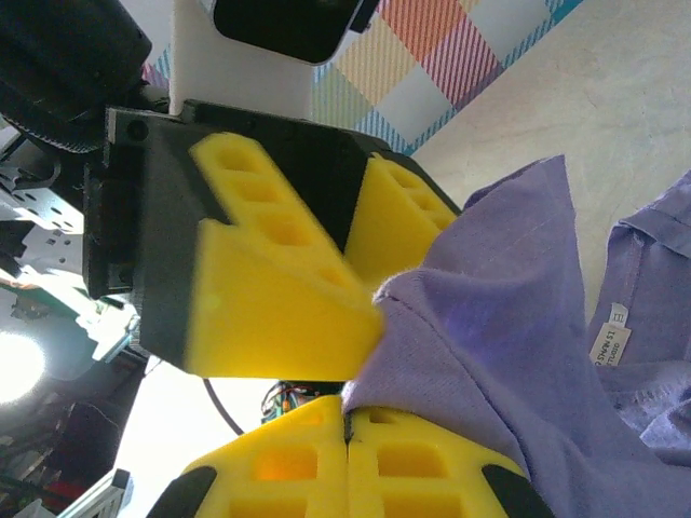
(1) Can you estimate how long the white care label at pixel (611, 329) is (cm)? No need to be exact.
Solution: 4 cm
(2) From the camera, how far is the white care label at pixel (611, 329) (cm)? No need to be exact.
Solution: 28 cm
